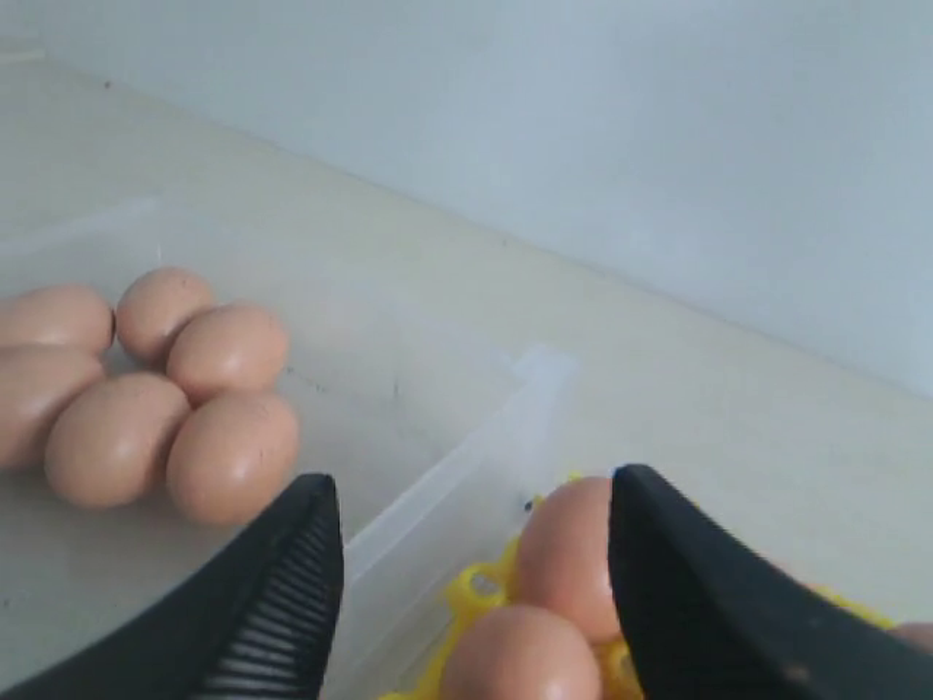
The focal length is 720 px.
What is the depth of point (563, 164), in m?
0.48
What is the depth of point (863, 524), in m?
0.33
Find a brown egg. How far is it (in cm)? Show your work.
Position in the image: (522, 652)
Opposite edges: (452, 652), (592, 652)
Size in the image = 592 − 452 = 140 px
Physical size ≈ 3.6 cm
Depth = focal length × physical size ÷ size in the image = 720 × 3.6 ÷ 140 = 18.5 cm
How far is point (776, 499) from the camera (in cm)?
33.5
